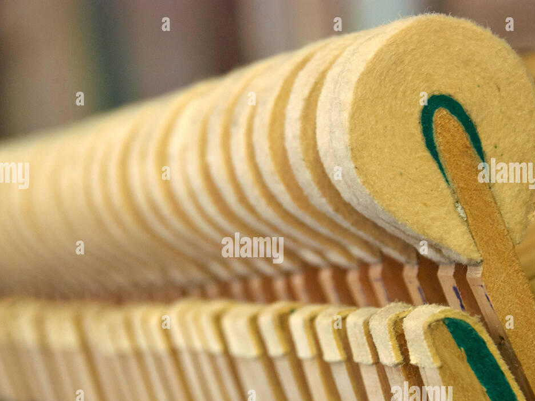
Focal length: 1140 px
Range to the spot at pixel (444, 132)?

15 centimeters

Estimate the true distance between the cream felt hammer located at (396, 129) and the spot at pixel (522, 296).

3 centimeters

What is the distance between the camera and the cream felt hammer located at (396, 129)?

15 centimeters

